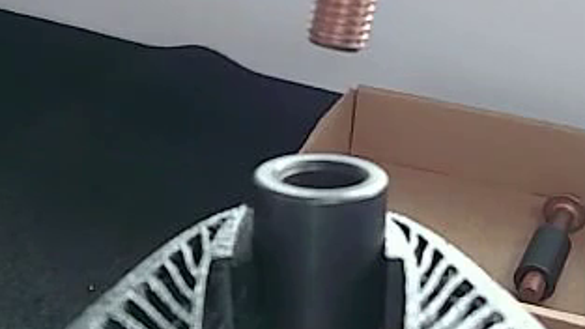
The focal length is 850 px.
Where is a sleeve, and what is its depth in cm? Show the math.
Position in the image: (316, 309)
Endpoints: (256, 297), (382, 297)
Apparent size = 382 - 256 = 126 px
Actual size ≈ 1.7 cm
Distance from the camera = focal length × actual size / apparent size = 850 × 1.7 / 126 = 11.5 cm
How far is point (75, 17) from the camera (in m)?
0.582
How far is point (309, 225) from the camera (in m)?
0.113
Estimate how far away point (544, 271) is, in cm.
34.3
